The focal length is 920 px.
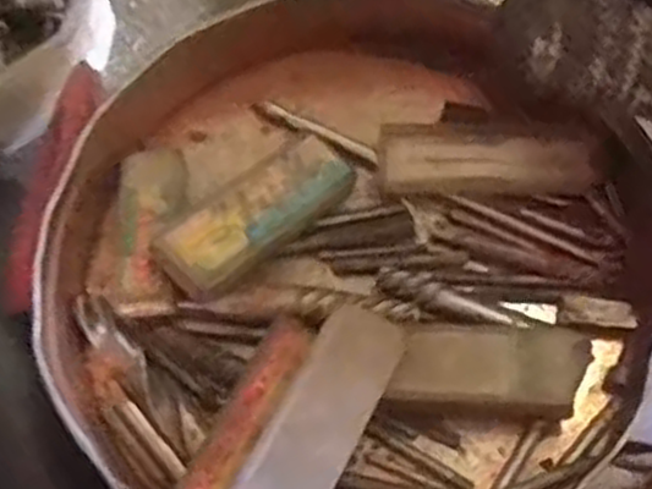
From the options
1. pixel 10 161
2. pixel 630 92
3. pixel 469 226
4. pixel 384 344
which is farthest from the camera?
pixel 10 161

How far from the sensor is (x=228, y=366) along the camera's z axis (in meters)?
0.318

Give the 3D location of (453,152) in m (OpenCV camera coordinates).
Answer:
(0.047, -0.034, 0.339)

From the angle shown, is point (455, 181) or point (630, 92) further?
point (455, 181)

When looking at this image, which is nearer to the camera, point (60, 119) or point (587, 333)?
point (587, 333)

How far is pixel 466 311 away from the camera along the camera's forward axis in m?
0.320

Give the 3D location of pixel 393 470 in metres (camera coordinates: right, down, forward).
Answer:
(0.023, 0.077, 0.310)

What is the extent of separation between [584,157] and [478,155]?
38 millimetres

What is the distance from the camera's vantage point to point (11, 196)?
376 millimetres

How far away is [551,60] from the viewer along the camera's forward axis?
0.254 metres

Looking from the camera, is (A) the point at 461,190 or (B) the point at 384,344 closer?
(B) the point at 384,344

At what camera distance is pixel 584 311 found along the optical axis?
0.315 m

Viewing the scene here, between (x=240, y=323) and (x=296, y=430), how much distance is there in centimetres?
5.8

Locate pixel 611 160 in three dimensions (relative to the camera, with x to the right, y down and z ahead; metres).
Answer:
(0.102, -0.030, 0.325)

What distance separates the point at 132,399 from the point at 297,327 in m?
0.063

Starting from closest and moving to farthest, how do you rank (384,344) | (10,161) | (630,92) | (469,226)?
(630,92) < (384,344) < (469,226) < (10,161)

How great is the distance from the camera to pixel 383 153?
34.5 centimetres

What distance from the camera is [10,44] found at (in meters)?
0.417

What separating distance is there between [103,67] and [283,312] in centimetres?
15.8

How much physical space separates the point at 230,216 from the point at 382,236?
0.058 m

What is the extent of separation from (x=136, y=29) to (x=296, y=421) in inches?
8.89

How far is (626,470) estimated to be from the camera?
26.15 inches

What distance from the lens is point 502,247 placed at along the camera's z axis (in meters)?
0.332
